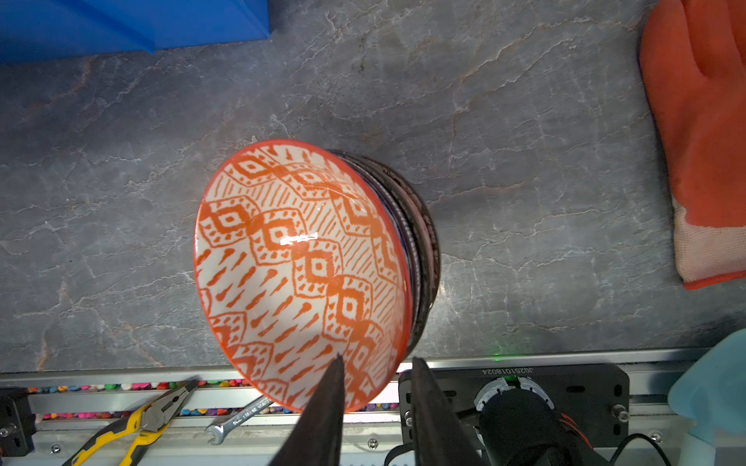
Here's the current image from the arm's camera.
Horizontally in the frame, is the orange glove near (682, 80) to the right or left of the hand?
right
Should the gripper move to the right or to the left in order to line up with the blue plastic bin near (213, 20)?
left
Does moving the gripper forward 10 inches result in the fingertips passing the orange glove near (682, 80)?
yes
